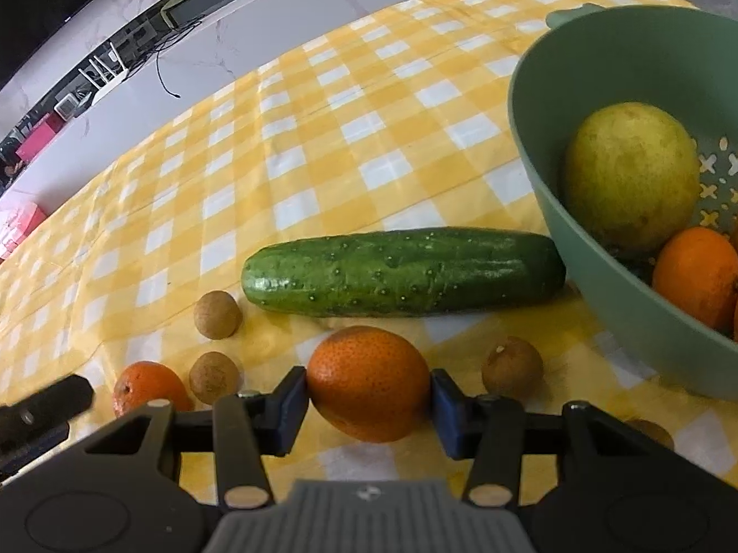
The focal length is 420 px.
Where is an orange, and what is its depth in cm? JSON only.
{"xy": [370, 383], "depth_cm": 11.9}
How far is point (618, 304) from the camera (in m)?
0.097
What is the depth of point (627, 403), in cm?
13.2
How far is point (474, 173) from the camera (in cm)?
22.7
